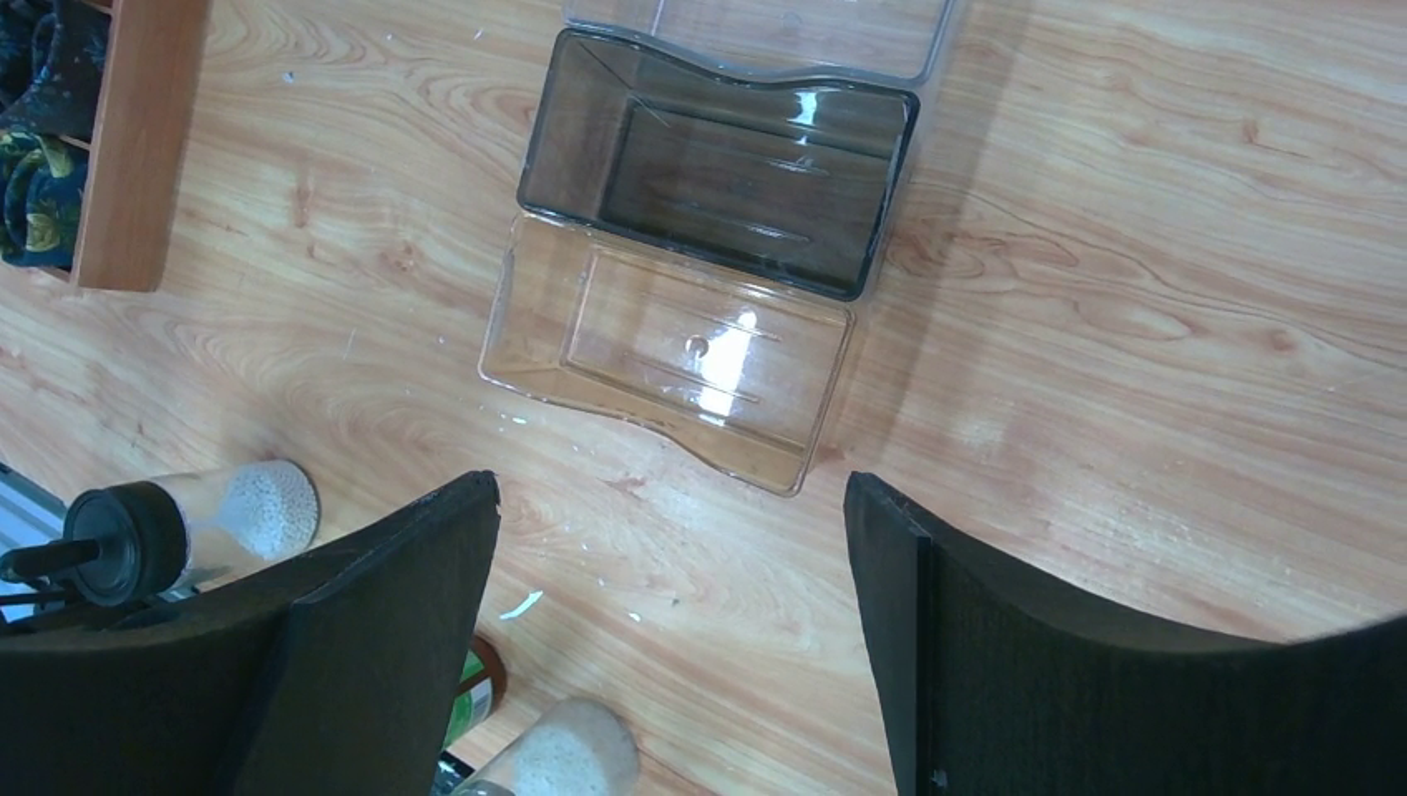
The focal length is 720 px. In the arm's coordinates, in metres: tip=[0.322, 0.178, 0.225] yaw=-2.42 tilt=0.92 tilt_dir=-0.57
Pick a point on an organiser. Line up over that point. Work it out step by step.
Organiser: at (697, 218)
Spot straight below the gripper: (831, 436)
Offset right in the picture ~ -0.066 m
Offset up in the picture ~ 0.109 m
Picture right, in the arm's axes = (cos(yaw), sin(yaw)) = (cos(-2.42), sin(-2.42)) = (-0.751, -0.661)
Picture up, in the arm's axes = (-sin(yaw), cos(yaw)) = (0.661, -0.751)
Move = offset right * picture right + offset up * picture up = -0.066 * (-0.751, -0.661) + 0.109 * (0.661, -0.751) = (0.122, -0.038) m
Target = tip + move = (0.322, 0.178) + (0.122, -0.038) = (0.444, 0.140) m
Length of the move = sqrt(0.122**2 + (-0.038)**2) = 0.128 m
Lined up to begin with (within 0.02 m)? 0.128 >= 0.02, so no
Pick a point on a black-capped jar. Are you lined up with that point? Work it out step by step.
Black-capped jar: at (168, 523)
Spot straight below the gripper: (831, 436)
Offset right in the picture ~ -0.333 m
Offset up in the picture ~ -0.050 m
Picture right, in the arm's axes = (cos(yaw), sin(yaw)) = (cos(-2.42), sin(-2.42)) = (-0.751, -0.661)
Picture up, in the arm's axes = (-sin(yaw), cos(yaw)) = (0.661, -0.751)
Move = offset right * picture right + offset up * picture up = -0.333 * (-0.751, -0.661) + (-0.050) * (0.661, -0.751) = (0.217, 0.258) m
Target = tip + move = (0.322, 0.178) + (0.217, 0.258) = (0.539, 0.436) m
Length of the move = sqrt(0.217**2 + 0.258**2) = 0.337 m
Lined up (within 0.02 m)? 0.337 >= 0.02, so no
